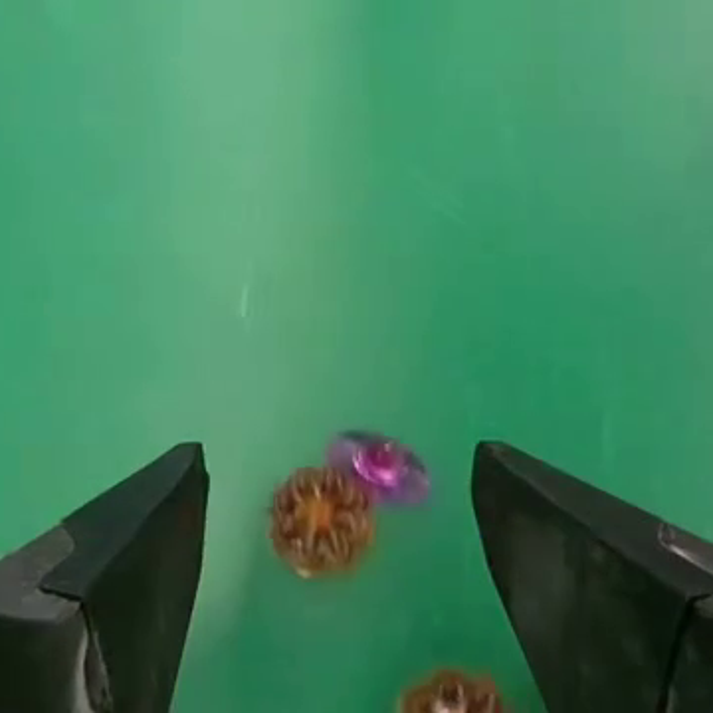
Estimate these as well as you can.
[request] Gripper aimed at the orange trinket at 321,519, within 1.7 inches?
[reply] Yep.
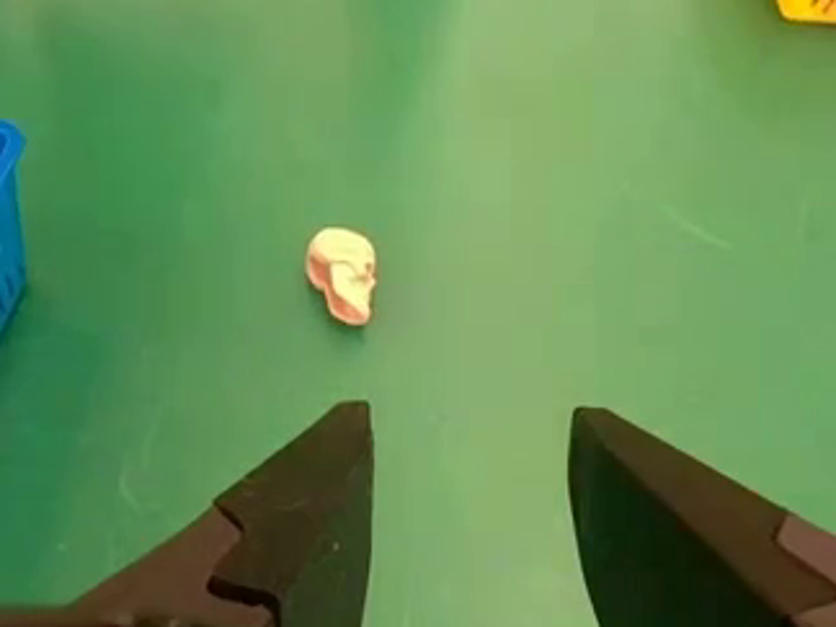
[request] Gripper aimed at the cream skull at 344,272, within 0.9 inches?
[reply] Nope.
